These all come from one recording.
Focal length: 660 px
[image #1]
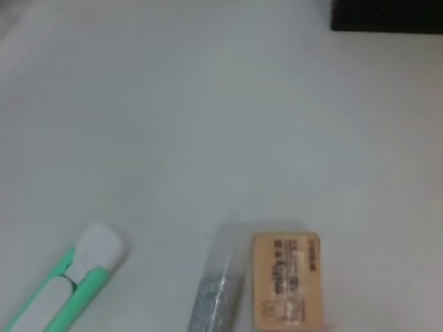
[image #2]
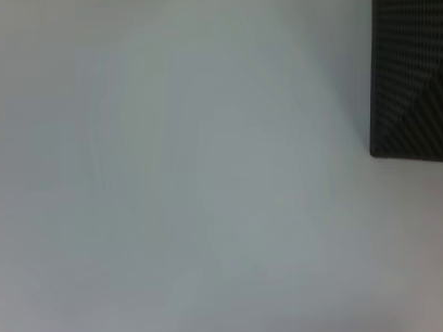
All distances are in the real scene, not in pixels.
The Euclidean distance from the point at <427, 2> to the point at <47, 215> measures 5.0 inches.
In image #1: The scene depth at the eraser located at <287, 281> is 8.3 inches.
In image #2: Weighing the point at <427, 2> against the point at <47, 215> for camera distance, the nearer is the point at <427, 2>.
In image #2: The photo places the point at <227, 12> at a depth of 9.1 inches.
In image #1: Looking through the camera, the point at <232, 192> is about 9.2 inches away.
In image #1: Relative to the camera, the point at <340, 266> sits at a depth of 8.8 inches.
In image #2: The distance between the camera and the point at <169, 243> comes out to 8.2 inches.
